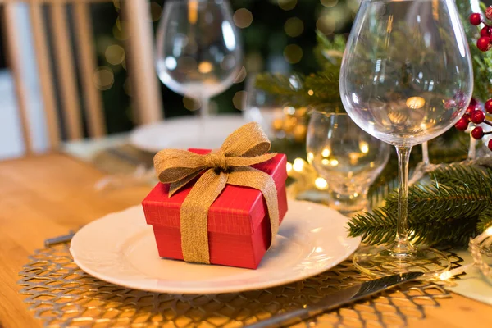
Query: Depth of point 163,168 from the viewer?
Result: Roughly 83.0 cm
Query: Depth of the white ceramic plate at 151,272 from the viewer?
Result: Roughly 82.5 cm
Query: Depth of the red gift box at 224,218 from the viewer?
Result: Roughly 80.0 cm
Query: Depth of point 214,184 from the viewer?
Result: Roughly 82.6 cm
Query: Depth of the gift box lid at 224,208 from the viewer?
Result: Roughly 79.6 cm
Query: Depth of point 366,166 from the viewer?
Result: Roughly 94.2 cm
